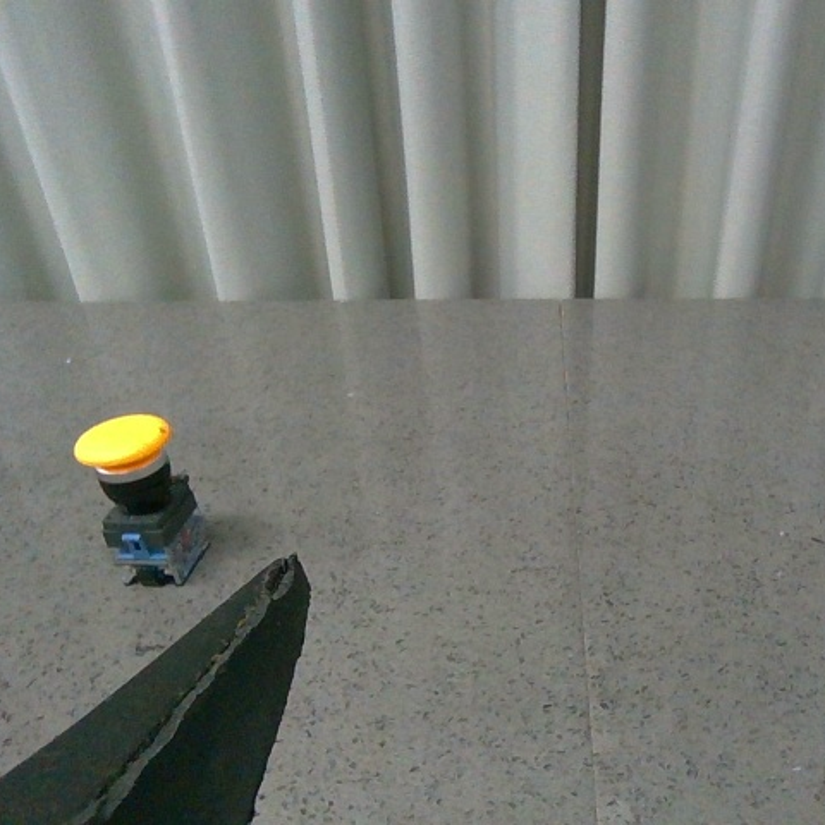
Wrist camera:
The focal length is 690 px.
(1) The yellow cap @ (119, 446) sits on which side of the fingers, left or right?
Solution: Confirmed: left.
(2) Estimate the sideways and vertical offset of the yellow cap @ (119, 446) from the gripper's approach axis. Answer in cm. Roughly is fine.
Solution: Go 18 cm left and 9 cm down.
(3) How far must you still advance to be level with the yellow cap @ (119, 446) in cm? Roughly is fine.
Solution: 17 cm more.
